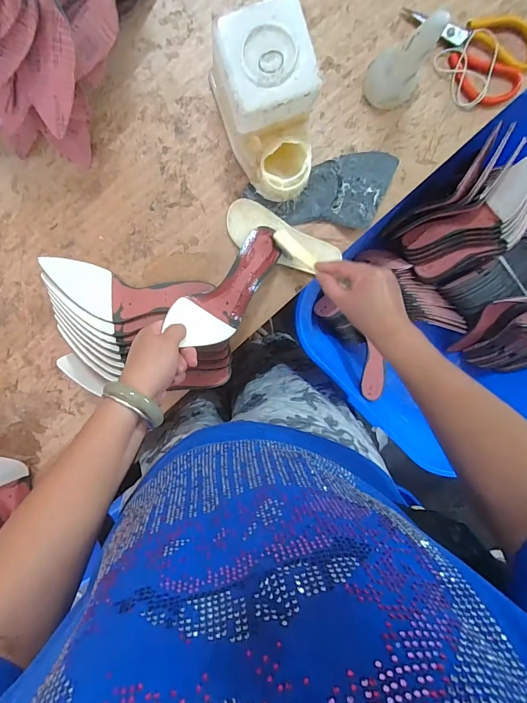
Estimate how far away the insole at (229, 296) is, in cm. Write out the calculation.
Opposite edges: (162, 331), (271, 230)
True size ≈ 20.7 cm
Size in pixels = √((271 − 162)² + (331 − 230)²) = 149 px
Focal length ≈ 380 px
Depth = focal length × true size / size in pixels = 380 × 20.7 / 149 = 52.8 cm
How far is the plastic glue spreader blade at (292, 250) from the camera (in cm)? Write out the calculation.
Opposite edges: (274, 231), (314, 269)
True size ≈ 7.8 cm
Size in pixels = √((314 − 274)² + (269 − 231)²) = 55 px
Depth = focal length × true size / size in pixels = 380 × 7.8 / 55 = 53.9 cm
